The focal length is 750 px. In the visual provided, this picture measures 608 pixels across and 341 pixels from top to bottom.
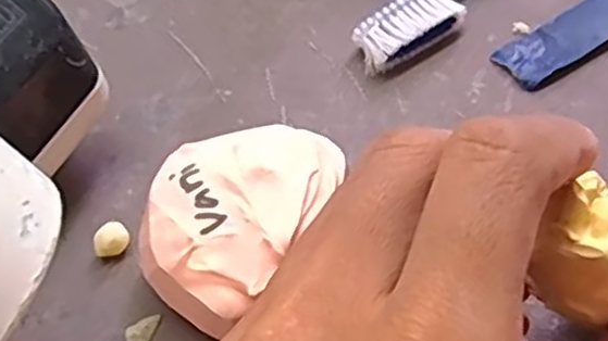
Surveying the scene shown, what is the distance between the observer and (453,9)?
25.0 cm

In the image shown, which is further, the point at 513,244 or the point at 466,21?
the point at 466,21

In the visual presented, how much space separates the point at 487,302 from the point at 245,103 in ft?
0.513

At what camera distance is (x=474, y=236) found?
0.363ft

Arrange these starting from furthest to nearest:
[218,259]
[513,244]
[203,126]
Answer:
[203,126] > [218,259] > [513,244]

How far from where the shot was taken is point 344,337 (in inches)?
4.41

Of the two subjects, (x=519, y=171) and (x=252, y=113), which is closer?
(x=519, y=171)

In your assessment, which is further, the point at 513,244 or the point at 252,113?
the point at 252,113

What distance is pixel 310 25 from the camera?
10.53 inches

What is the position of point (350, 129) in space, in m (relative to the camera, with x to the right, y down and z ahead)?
(0.015, -0.013, 0.240)

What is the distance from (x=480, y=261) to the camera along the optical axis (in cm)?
10.9

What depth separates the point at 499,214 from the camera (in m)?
0.112

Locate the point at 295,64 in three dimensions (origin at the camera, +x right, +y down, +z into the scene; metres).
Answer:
(-0.003, -0.036, 0.258)

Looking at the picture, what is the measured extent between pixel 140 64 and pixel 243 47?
0.118 feet

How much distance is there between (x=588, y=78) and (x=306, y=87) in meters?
0.092

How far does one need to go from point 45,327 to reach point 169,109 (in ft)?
0.264

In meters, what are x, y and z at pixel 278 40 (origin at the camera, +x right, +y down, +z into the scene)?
(-0.008, -0.045, 0.266)

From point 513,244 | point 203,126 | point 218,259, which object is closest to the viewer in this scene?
point 513,244

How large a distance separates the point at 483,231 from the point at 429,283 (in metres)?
0.012

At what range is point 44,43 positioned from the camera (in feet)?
0.672

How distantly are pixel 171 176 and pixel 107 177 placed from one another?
48 millimetres

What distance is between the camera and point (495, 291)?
0.353 ft

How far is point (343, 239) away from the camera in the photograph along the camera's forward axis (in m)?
0.126
